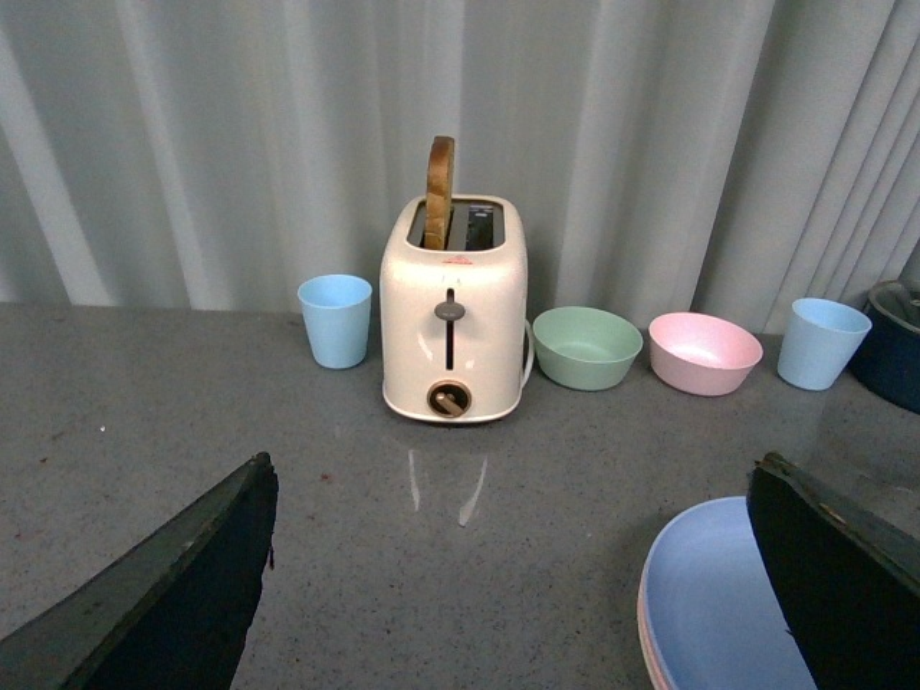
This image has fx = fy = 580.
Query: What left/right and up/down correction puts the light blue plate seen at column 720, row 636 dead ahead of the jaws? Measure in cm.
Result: The in-plane displacement between the gripper axis and the light blue plate amounts to 16 cm to the right and 27 cm down.
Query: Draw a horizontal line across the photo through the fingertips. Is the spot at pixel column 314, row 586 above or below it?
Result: The spot at pixel column 314, row 586 appears below the fingertips in the photo.
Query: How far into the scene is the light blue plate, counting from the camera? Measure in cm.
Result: In this image, the depth of the light blue plate is roughly 37 cm.
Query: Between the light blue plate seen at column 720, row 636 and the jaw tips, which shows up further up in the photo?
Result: The jaw tips are further up in the photo.
